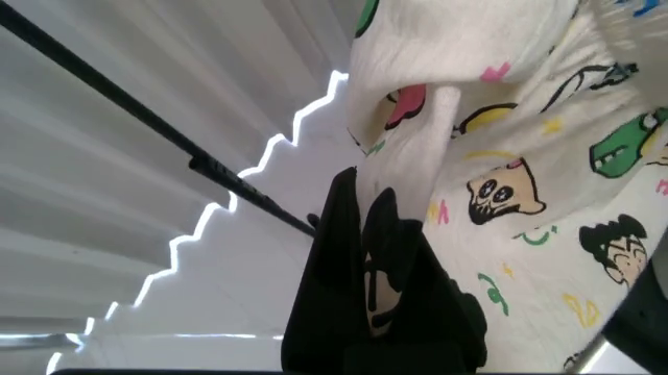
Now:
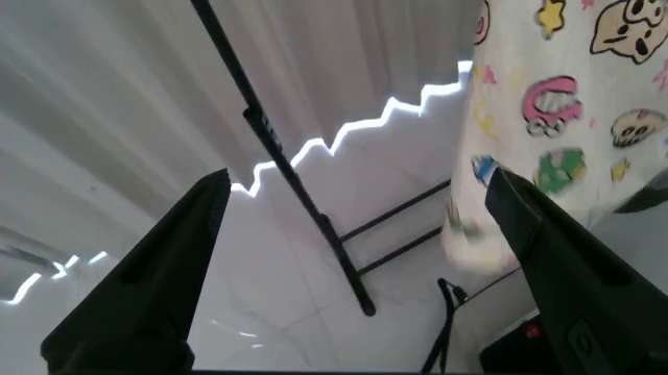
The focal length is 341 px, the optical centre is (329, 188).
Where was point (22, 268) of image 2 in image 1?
[40, 354]
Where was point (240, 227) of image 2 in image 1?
[232, 245]
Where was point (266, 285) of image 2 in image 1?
[275, 291]
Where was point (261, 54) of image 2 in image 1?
[188, 76]
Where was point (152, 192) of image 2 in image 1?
[136, 241]
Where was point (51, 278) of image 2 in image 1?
[74, 352]
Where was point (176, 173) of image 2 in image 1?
[152, 216]
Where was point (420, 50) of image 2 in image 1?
[345, 15]
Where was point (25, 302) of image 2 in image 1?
out of view
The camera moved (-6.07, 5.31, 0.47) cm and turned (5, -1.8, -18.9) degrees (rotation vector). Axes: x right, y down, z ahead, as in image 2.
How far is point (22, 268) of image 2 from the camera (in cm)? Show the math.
Match in image 1: (40, 354)
Lens distortion: small
Without the rotation = (40, 354) rotated by (-5, 1.8, 18.9) degrees = (6, 283)
Parallax in x = 6 - 22 = -16 px
Pixels from centre = 6 - 329 = -323 px
Depth = (focal length × move right - pixels from centre × move ahead) / parallax = (341 × (-6.07) - (-323) × 0.47) / (-16) = (-2069.87 - (-151.81)) / (-16) = -1918.06 / (-16) = 119.9 cm
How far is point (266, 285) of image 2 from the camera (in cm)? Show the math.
Match in image 1: (275, 291)
Lens distortion: small
Without the rotation = (275, 291) rotated by (-5, 1.8, 18.9) degrees = (248, 301)
Parallax in x = 248 - 266 = -18 px
Pixels from centre = 248 - 329 = -81 px
Depth = (focal length × move right - pixels from centre × move ahead) / parallax = (341 × (-6.07) - (-81) × 0.47) / (-18) = (-2069.87 - (-38.07)) / (-18) = -2031.8 / (-18) = 112.9 cm
